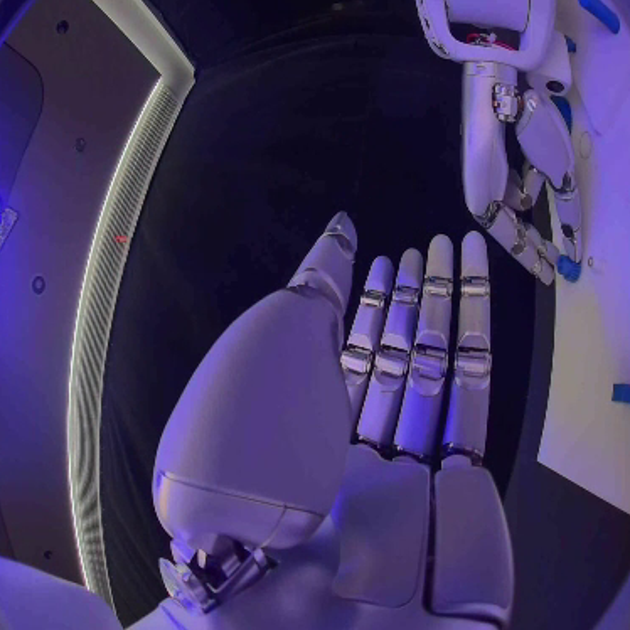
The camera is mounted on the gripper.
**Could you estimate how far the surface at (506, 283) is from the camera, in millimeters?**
355 millimeters

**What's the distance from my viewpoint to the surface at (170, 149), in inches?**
42.7 inches

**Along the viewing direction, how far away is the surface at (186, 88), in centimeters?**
120.4 centimeters

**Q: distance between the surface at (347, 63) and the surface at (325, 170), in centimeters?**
41.6 centimeters

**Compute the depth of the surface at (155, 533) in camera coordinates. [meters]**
0.614 meters

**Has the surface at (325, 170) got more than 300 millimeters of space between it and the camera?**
yep

